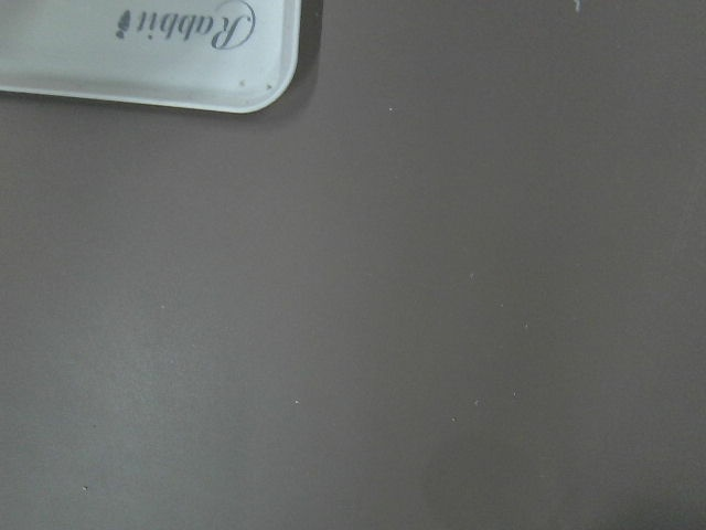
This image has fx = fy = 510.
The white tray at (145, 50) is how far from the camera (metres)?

I'd say 0.306 m.

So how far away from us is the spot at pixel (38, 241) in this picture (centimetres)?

35.7 cm or so.

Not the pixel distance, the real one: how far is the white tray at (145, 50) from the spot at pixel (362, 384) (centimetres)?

Looks like 25.0 cm.

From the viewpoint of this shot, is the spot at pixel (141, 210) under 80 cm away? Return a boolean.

True

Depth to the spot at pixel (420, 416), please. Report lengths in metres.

I'd say 0.346 m.

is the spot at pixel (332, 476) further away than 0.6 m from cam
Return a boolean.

False

